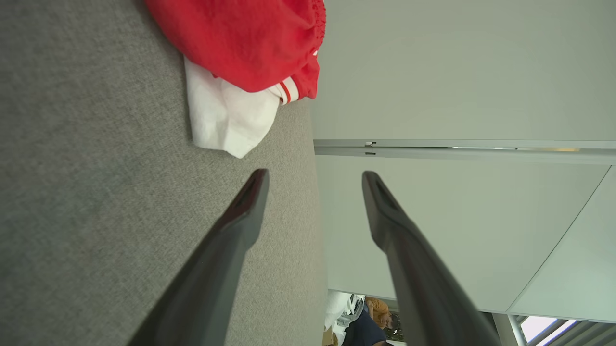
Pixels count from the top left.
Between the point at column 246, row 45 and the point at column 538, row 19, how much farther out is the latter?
~32.3 cm

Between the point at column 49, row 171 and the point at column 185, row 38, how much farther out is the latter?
~3.3 cm

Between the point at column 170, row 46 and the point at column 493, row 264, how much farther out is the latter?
~79.9 cm

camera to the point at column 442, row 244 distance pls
~90.2 cm

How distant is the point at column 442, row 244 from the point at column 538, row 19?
~76.1 cm

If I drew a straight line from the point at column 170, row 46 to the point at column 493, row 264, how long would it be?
~122.2 cm

